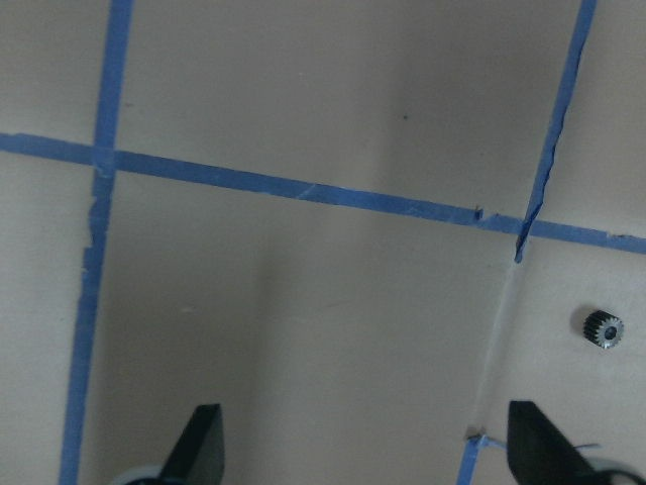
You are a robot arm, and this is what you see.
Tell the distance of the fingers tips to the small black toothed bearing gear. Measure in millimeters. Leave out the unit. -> 189
